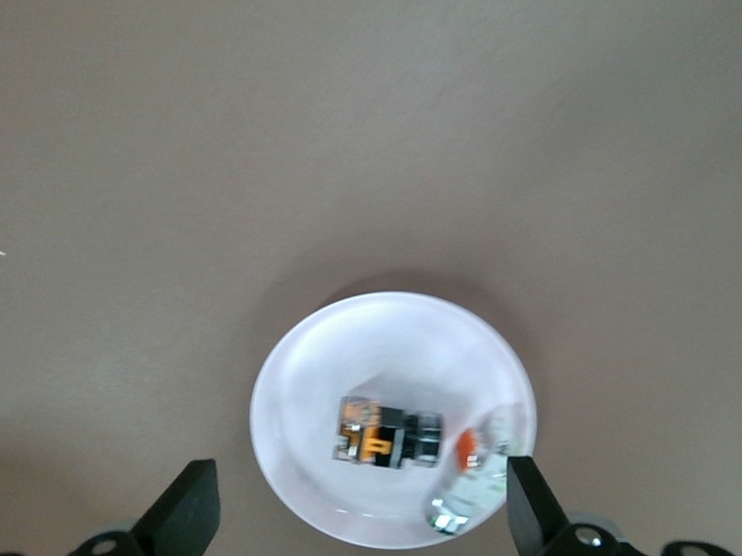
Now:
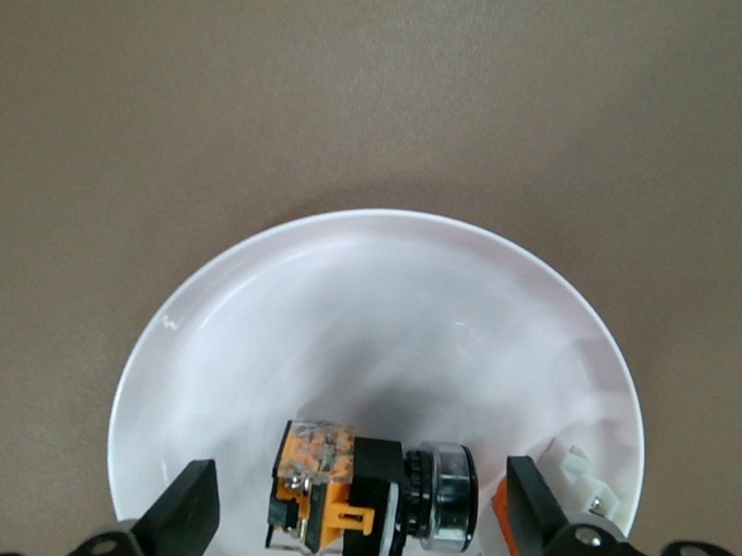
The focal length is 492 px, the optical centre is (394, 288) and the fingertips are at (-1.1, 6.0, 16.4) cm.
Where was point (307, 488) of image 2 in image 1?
[356, 429]
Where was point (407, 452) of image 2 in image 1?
[407, 416]
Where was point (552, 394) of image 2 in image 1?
[488, 388]
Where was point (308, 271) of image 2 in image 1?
[355, 320]
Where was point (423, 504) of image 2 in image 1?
[413, 441]
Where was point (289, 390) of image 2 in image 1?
[344, 380]
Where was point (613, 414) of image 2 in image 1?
[520, 400]
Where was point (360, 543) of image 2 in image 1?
[380, 459]
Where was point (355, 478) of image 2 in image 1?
[381, 426]
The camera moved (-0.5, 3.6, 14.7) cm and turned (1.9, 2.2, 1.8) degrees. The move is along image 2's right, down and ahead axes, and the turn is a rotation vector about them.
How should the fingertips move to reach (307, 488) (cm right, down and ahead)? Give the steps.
Same point in image 1: (356, 429)
Lens distortion: small
Corrected for the turn = (356, 429) rotated by (-1.9, -2.2, -1.8) degrees = (341, 449)
Shift in y = 449 - 488 = -39 px
Pixels from centre = 449 - 288 = 161 px
Depth = (focal length × move down - pixels from centre × move ahead) / shift = (492 × 3.6 - 161 × 14.7) / (-39) = (1771.2 - 2366.7) / (-39) = -595.5 / (-39) = 15.3 cm
Right of the camera = (x - centre x) × depth / focal length = (307 - 394) × 15.3 / 492 = -2.7 cm
Down from the camera = (y - centre y) × depth / focal length = (488 - 288) × 15.3 / 492 = 6.2 cm
Offset = (right, down, depth) - fingertips = (-2.7, 6.2, 15.3) - (-1.1, 6.0, 16.4) = (-1.6, 0.2, -1.1) cm
Would closing now pinch that exact spot? yes
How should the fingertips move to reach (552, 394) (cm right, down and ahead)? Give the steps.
Same point in image 1: (488, 388)
Lens distortion: small
Corrected for the turn = (488, 388) rotated by (-1.9, -2.2, -1.8) degrees = (473, 402)
Shift in x = 473 - 552 = -79 px
Pixels from centre = 473 - 394 = 79 px
Depth = (focal length × move right - pixels from centre × move ahead) / shift = (492 × (-0.5) - 79 × 14.7) / (-79) = (-246 - 1161.3) / (-79) = -1407.3 / (-79) = 17.8 cm
Right of the camera = (x - centre x) × depth / focal length = (552 - 394) × 17.8 / 492 = 5.7 cm
Down from the camera = (y - centre y) × depth / focal length = (394 - 288) × 17.8 / 492 = 3.8 cm
Offset = (right, down, depth) - fingertips = (5.7, 3.8, 17.8) - (-1.1, 6.0, 16.4) = (6.8, -2.2, 1.4) cm
Would closing now pinch that exact spot? no
